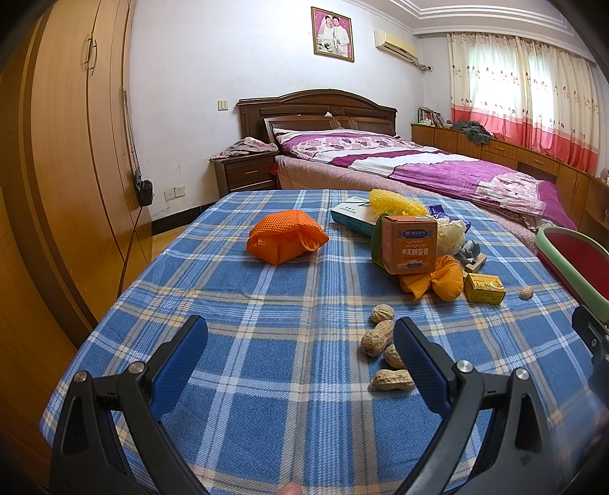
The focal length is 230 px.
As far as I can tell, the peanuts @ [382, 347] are 14.1 cm from the camera.
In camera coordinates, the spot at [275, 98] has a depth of 177.2 cm.
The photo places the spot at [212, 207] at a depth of 41.4 cm.
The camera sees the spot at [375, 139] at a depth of 204.4 cm.
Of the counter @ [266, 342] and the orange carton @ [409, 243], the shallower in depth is the counter.
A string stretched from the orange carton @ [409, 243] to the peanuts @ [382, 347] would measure 9.3 cm.
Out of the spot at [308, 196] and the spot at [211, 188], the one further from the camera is the spot at [211, 188].
